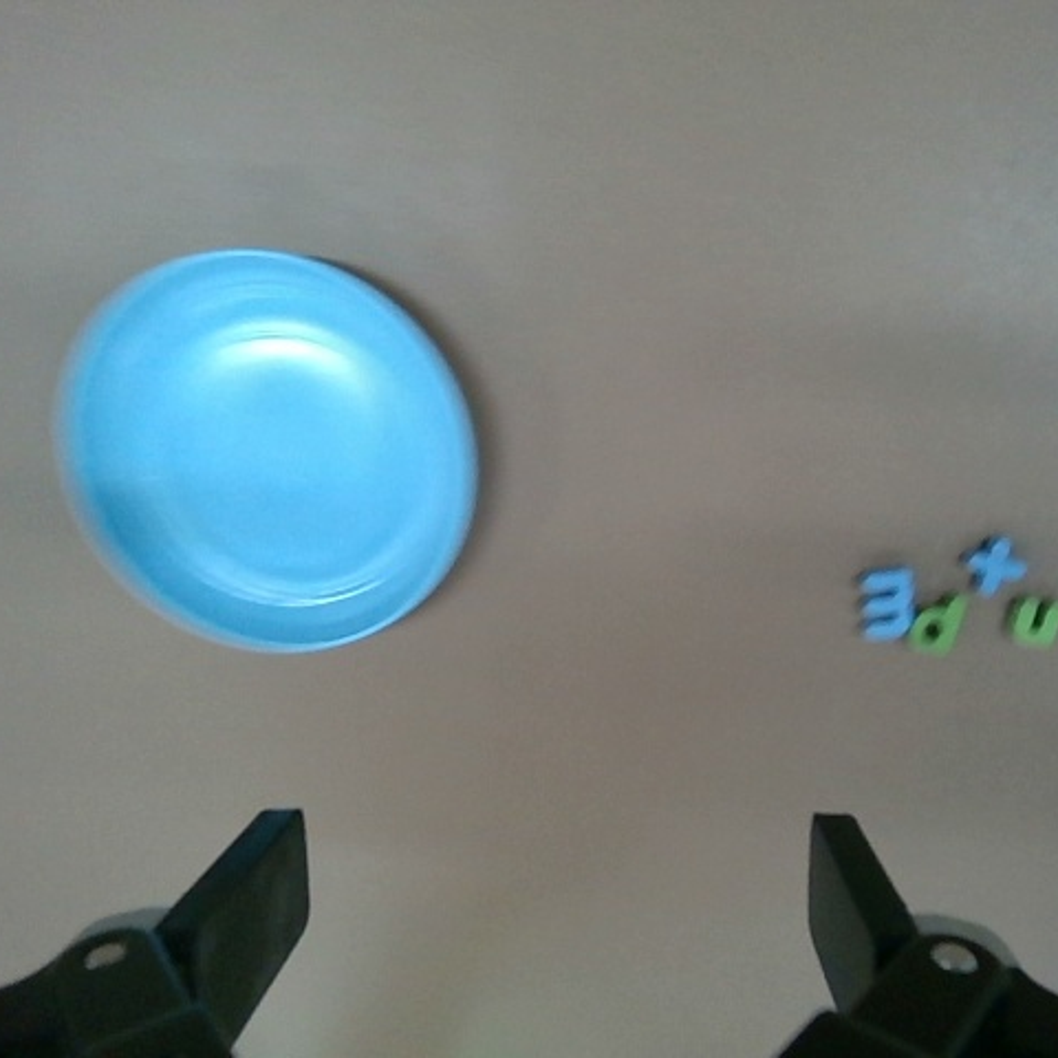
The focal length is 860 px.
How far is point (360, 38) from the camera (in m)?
0.381
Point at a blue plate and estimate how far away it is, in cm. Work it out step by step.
Location: (267, 452)
Edges: (265, 252), (265, 649)
Size in pixels = 649 − 252 = 397 px
Physical size ≈ 19.8 cm
Distance = focal length × physical size / size in pixels = 860 × 19.8 / 397 = 42.9 cm
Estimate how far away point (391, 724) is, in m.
0.484
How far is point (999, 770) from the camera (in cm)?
48.6
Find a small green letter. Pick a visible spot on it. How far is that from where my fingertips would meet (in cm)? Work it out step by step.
Where the fingertips would meet: pixel (557, 861), depth ≈ 16.4 cm
Small green letter: pixel (935, 629), depth ≈ 46.1 cm
Ahead = object depth − fingertip depth = 46.1 − 16.4 = 29.7 cm
Right of the fingertips ≈ 18.6 cm
Down from the fingertips ≈ -1.3 cm
Total distance = √(ahead² + right² + down²) = √(29.7² + 18.6² + (-1.3)²) = 35.1 cm
